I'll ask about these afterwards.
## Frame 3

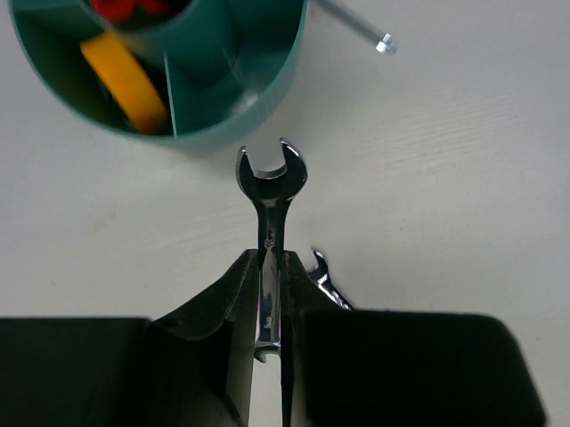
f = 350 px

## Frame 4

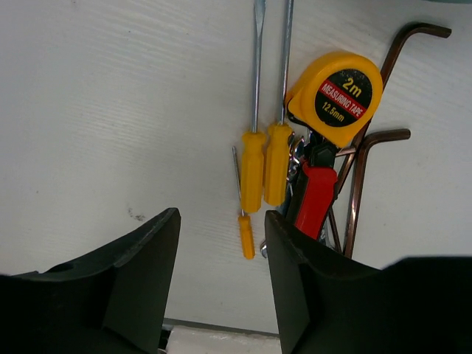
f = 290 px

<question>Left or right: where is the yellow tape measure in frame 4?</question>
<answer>right</answer>
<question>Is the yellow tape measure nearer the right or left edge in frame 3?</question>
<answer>left</answer>
